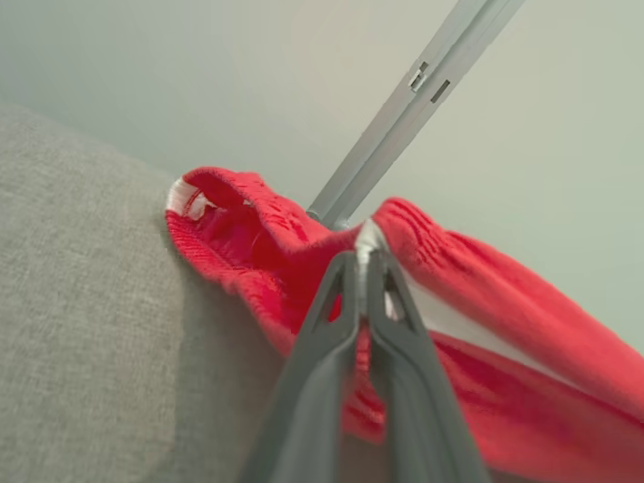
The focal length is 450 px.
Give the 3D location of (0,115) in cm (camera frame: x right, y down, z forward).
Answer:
(-16.6, -6.5, 23.5)

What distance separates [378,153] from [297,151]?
0.118m

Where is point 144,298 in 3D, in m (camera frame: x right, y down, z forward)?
(-0.076, 0.025, 0.194)

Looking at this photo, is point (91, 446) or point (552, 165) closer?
point (91, 446)

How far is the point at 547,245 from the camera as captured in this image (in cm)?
78.1

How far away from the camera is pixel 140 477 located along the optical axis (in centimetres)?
13.9

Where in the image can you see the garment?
(549, 383)

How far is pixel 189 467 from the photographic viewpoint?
0.150m

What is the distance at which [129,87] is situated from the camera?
0.545m

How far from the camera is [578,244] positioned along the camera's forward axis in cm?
79.0

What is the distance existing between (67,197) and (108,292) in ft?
0.199

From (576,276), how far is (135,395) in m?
0.882

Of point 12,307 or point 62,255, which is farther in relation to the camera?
point 62,255

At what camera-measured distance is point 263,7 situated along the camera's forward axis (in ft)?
1.674

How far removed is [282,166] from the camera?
0.630 m

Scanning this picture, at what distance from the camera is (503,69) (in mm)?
592

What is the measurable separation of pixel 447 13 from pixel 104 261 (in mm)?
513

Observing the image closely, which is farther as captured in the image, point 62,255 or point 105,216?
point 105,216
